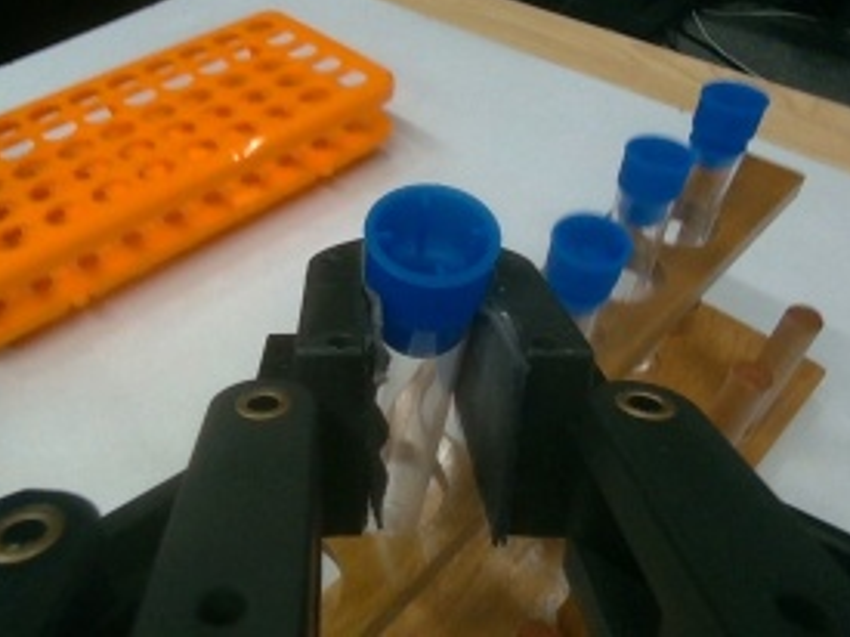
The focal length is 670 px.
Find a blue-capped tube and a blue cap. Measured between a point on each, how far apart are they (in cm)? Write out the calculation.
Blue-capped tube: pixel (734, 103), depth ≈ 17.0 cm
Blue cap: pixel (428, 227), depth ≈ 7.8 cm
Offset across the image ≈ 9.6 cm
Depth offset = 17.0 - 7.8 = 9.2 cm
Straight-line distance = √(offset across the image² + depth offset²) = √(9.6² + 9.2²) = 13.3 cm
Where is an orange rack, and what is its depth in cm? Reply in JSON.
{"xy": [63, 196], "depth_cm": 29.8}
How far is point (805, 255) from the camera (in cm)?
29.9
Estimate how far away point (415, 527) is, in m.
0.137
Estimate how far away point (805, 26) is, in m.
1.702
